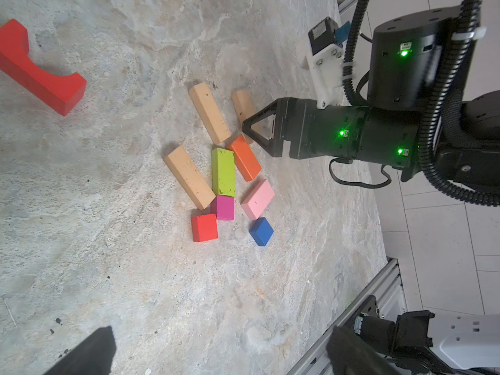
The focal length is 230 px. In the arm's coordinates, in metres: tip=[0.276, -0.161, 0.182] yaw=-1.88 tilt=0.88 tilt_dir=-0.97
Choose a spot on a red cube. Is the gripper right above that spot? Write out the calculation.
Red cube: at (204, 223)
Where the gripper would land: (112, 289)
Offset right in the image ≈ 0.096 m
Offset up in the image ≈ 0.066 m
Image right, in the arm's axes = (cos(yaw), sin(yaw)) = (cos(-1.88), sin(-1.88)) = (-0.304, -0.953)
Image up, in the arm's axes = (-sin(yaw), cos(yaw)) = (0.953, -0.304)
Move = offset right × image right + offset up × image up = 0.096 × (-0.304, -0.953) + 0.066 × (0.953, -0.304) = (0.034, -0.112) m
New position = tip + move = (0.276, -0.161) + (0.034, -0.112) = (0.310, -0.273) m
Distance to move = √(0.034² + (-0.112)²) = 0.117 m
Lined up (within 0.02 m)? 0.117 ≥ 0.02, so no
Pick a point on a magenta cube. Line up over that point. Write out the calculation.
Magenta cube: at (223, 203)
Where the gripper would land: (112, 289)
Offset right in the image ≈ 0.125 m
Offset up in the image ≈ 0.093 m
Image right, in the arm's axes = (cos(yaw), sin(yaw)) = (cos(-1.88), sin(-1.88)) = (-0.304, -0.953)
Image up, in the arm's axes = (-sin(yaw), cos(yaw)) = (0.953, -0.304)
Move = offset right × image right + offset up × image up = 0.125 × (-0.304, -0.953) + 0.093 × (0.953, -0.304) = (0.051, -0.147) m
New position = tip + move = (0.276, -0.161) + (0.051, -0.147) = (0.327, -0.308) m
Distance to move = √(0.051² + (-0.147)²) = 0.156 m
Lined up before the move (within 0.02 m)? 0.156 ≥ 0.02, so no
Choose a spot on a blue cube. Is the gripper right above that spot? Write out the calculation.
Blue cube: at (262, 231)
Where the gripper would land: (112, 289)
Offset right in the image ≈ 0.200 m
Offset up in the image ≈ 0.064 m
Image right, in the arm's axes = (cos(yaw), sin(yaw)) = (cos(-1.88), sin(-1.88)) = (-0.304, -0.953)
Image up, in the arm's axes = (-sin(yaw), cos(yaw)) = (0.953, -0.304)
Move = offset right × image right + offset up × image up = 0.200 × (-0.304, -0.953) + 0.064 × (0.953, -0.304) = (0.000, -0.210) m
New position = tip + move = (0.276, -0.161) + (0.000, -0.210) = (0.276, -0.371) m
Distance to move = √(0.000² + (-0.210)²) = 0.210 m
Lined up (within 0.02 m)? 0.210 ≥ 0.02, so no
